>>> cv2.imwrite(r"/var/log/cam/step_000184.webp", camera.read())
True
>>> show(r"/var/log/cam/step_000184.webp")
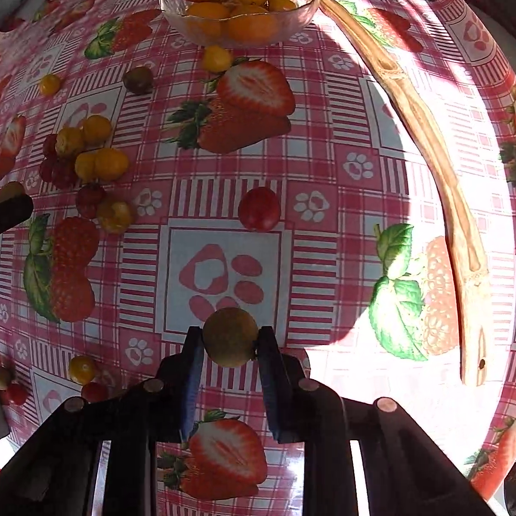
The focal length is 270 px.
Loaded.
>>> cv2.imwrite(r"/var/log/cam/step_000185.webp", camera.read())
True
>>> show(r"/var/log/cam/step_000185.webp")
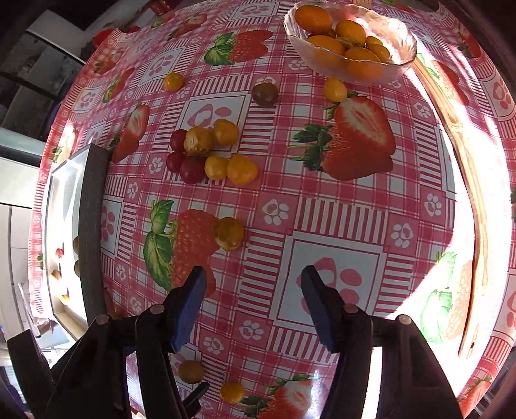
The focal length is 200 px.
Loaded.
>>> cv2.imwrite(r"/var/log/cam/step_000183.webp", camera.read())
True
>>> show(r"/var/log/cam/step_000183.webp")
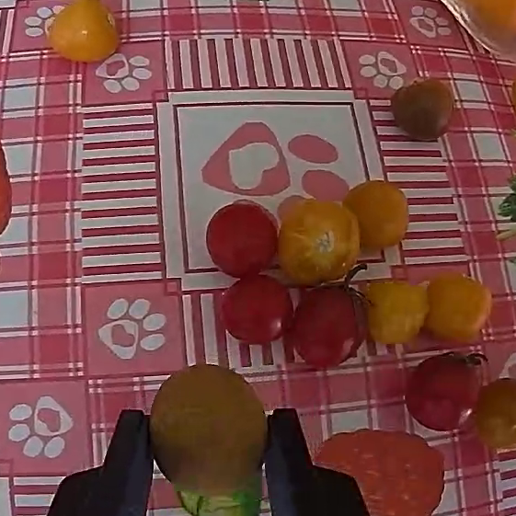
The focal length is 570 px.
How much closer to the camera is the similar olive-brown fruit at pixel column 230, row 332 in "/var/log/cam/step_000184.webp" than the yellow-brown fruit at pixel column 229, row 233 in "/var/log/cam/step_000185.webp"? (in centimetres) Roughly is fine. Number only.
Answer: 2
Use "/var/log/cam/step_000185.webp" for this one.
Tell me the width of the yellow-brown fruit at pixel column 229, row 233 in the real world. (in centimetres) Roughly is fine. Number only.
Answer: 2
